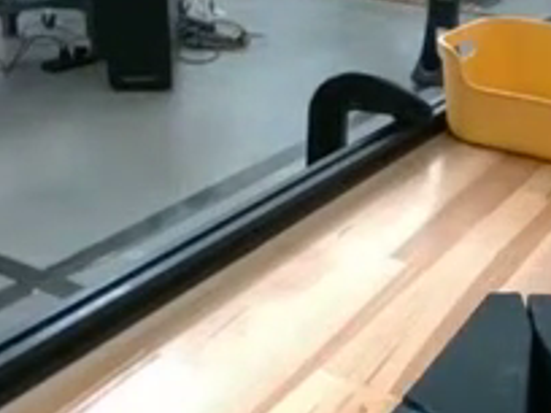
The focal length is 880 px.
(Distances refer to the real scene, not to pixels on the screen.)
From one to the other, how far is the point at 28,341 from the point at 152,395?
0.203 ft

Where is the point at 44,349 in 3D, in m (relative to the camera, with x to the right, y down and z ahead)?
(-0.099, 0.063, 0.418)

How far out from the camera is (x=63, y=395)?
1.330 ft

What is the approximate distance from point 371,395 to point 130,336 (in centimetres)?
12.4

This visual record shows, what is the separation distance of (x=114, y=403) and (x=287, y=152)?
9.080ft

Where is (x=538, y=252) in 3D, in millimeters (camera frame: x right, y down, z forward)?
(162, 29, 521)

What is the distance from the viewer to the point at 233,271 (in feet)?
1.664

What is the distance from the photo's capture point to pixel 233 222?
528 mm

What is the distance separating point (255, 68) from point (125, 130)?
936mm

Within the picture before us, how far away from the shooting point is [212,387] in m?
0.405

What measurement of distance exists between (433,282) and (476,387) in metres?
0.420

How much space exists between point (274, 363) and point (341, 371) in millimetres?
32

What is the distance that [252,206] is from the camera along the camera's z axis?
0.549 m

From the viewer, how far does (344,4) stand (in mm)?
5366

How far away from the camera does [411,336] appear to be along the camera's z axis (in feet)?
1.442

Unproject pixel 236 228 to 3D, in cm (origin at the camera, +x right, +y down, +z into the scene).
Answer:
(-2.0, 1.2, 52.2)

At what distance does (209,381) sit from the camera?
40.9 centimetres

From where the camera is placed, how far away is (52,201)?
2802 millimetres
